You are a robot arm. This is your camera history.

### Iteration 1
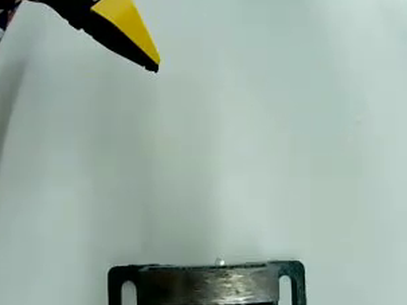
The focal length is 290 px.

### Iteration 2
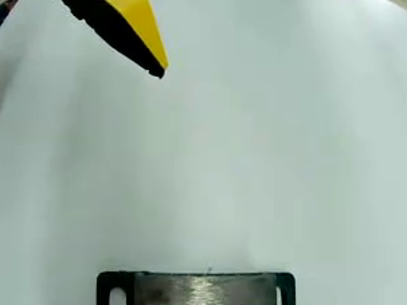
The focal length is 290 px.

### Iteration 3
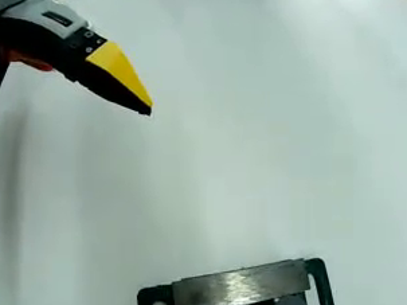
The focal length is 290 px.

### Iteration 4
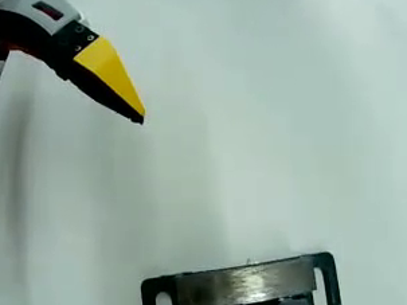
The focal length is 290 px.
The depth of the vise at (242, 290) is 14 cm.
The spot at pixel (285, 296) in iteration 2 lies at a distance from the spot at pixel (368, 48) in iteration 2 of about 35 cm.
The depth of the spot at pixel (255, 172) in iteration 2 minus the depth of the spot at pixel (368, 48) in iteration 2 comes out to -12 cm.
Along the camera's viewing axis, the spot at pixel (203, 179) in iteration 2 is 21 cm out.
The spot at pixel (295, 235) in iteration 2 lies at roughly 20 cm from the camera.
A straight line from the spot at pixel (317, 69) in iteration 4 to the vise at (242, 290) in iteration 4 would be 22 cm long.
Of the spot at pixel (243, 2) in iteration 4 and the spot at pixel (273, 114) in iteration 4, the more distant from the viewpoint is the spot at pixel (243, 2) in iteration 4.
